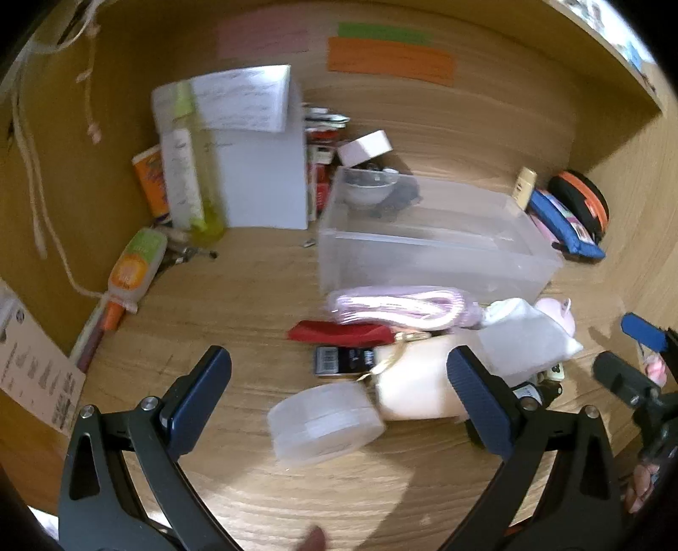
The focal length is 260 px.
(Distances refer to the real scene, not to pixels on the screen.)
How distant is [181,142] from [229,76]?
3.68 inches

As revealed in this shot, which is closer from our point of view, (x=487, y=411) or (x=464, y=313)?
(x=487, y=411)

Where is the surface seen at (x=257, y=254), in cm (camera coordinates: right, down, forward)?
(-10.1, -2.5, 30.9)

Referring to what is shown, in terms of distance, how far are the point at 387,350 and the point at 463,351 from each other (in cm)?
6.5

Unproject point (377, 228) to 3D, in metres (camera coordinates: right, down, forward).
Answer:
(0.052, -0.065, 0.355)

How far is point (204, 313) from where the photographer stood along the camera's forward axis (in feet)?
0.777

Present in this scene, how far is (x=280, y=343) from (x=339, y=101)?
361 mm

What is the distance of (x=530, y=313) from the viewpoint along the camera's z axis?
0.538 ft

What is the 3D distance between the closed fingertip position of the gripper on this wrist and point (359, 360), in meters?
0.081

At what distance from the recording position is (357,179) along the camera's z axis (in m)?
0.334

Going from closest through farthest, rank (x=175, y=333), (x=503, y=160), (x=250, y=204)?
(x=175, y=333) → (x=250, y=204) → (x=503, y=160)

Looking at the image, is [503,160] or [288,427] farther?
[503,160]

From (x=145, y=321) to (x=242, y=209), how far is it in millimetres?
197

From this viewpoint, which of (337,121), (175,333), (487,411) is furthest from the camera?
(337,121)

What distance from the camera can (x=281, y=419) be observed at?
0.125m

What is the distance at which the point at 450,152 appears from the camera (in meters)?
0.398

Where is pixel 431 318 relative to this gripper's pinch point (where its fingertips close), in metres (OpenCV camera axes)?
(0.062, -0.006, 0.036)

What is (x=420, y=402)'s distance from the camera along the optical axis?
138 millimetres

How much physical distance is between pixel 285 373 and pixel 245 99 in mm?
261

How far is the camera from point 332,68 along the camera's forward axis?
309 millimetres

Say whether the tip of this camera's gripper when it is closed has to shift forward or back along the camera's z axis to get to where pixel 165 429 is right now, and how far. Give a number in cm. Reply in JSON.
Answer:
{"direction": "back", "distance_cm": 7.6}

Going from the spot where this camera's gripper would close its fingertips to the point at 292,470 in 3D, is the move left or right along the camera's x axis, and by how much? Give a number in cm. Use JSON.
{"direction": "left", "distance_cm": 3.2}

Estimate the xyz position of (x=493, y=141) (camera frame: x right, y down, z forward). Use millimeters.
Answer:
(285, -247, 375)

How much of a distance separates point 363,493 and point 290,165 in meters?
0.331

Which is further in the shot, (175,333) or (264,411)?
(175,333)

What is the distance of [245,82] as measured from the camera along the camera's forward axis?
0.194 m

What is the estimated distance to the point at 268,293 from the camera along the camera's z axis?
0.263 metres
